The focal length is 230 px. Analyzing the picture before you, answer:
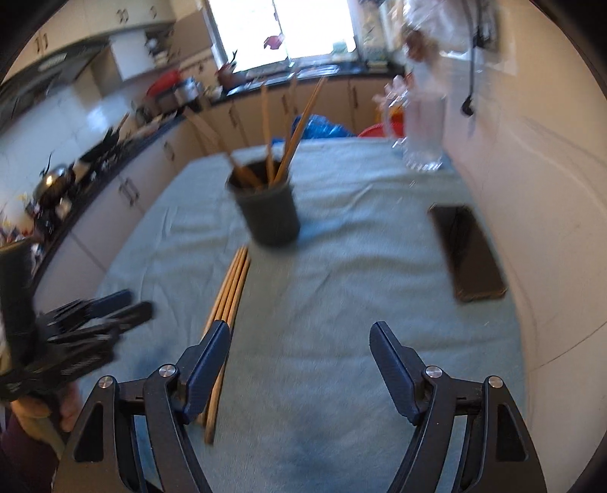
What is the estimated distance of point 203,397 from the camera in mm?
77

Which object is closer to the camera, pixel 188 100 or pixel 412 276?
pixel 412 276

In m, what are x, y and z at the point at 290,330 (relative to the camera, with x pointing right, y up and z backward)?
(-0.009, -0.073, -0.243)

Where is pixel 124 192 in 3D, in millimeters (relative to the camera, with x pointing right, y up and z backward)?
(-892, 353, -901)

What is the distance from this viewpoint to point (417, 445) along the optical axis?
43 mm

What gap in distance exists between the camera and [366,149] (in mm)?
456

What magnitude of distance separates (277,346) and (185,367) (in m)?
0.164

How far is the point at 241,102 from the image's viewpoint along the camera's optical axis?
120.1cm

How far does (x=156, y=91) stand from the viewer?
1.260m

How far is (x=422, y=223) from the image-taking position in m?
0.299

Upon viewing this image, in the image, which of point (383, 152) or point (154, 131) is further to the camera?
point (154, 131)

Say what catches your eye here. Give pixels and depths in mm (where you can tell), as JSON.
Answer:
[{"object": "dark phone", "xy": [469, 254], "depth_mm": 242}, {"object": "cup", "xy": [269, 212], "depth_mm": 275}, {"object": "clear glass jar", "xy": [423, 129]}]

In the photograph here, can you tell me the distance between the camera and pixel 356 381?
0.195m

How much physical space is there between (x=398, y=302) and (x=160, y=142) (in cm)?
148.7

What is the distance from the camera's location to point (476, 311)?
0.204 metres

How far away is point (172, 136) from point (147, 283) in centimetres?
131.4

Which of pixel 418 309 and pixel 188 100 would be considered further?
pixel 188 100

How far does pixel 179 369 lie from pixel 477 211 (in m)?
0.406
